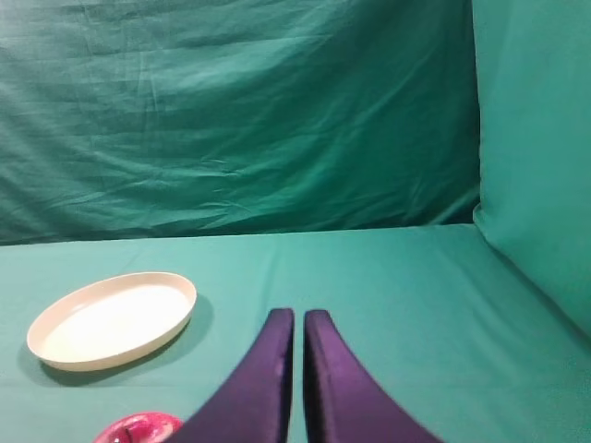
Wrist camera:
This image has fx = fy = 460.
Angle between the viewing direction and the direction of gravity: 68°
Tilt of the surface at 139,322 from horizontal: 2°
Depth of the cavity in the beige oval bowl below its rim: 1.8 cm
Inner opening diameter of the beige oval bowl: 17.4 cm
